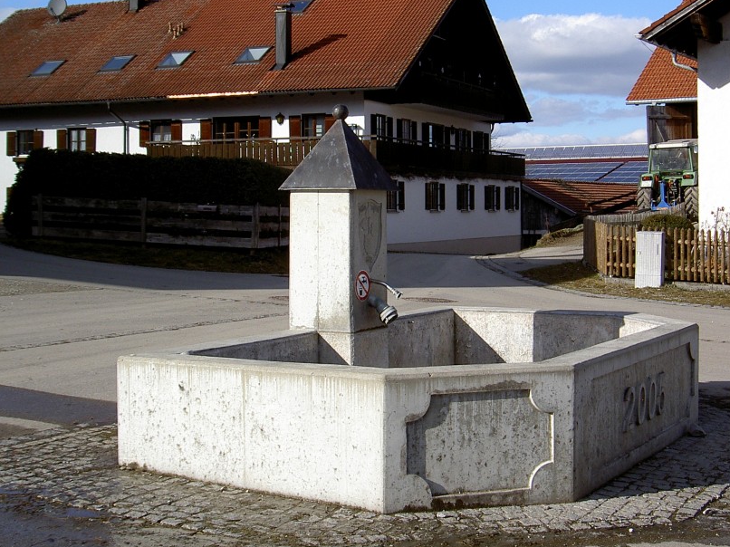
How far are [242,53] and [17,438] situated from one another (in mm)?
36181

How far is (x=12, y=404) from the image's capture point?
10.2 metres

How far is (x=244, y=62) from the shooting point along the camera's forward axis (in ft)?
141

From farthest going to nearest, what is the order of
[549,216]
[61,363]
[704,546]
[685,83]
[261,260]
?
[549,216], [685,83], [261,260], [61,363], [704,546]

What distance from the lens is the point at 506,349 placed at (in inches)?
412

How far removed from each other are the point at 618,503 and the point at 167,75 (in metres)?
39.2

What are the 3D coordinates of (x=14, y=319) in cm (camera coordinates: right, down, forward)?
(-523, 68, 1674)

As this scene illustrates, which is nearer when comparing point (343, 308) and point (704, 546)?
point (704, 546)

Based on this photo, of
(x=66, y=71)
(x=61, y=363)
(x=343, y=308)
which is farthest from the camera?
(x=66, y=71)

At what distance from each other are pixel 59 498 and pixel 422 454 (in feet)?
7.71

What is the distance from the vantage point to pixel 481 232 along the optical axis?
163ft

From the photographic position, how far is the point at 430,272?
2925 centimetres

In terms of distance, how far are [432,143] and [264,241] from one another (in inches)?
668

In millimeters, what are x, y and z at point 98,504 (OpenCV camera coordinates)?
(-1650, 1432, 6932)

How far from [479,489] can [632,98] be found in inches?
1425

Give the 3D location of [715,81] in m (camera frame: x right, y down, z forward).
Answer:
(9.28, -5.08, 29.05)

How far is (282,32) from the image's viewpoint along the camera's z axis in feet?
137

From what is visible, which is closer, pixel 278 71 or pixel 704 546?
pixel 704 546

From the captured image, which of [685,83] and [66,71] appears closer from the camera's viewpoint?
[685,83]

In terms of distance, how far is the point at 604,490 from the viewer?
7352 mm

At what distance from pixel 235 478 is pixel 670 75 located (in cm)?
3750

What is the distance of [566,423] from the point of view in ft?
22.6

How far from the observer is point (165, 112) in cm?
4414
